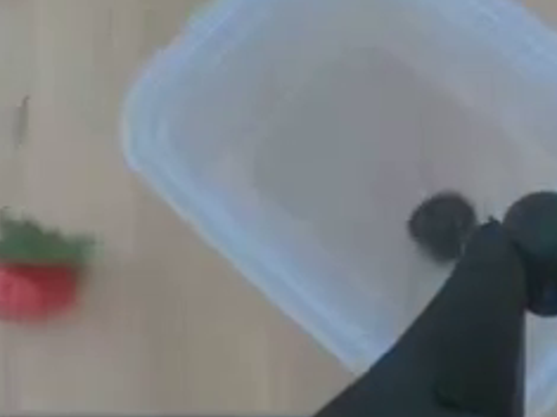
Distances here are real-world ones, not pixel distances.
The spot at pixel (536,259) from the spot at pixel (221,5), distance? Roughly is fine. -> ~19 cm
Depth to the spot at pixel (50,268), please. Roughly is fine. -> ~31 cm
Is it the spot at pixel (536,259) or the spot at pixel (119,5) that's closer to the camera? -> the spot at pixel (536,259)
